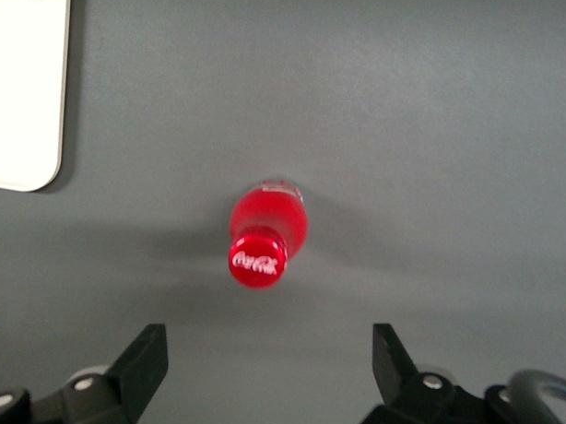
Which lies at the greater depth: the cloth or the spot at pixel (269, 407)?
not visible

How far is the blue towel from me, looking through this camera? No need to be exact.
not in frame

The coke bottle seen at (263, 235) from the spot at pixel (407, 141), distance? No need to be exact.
22 cm

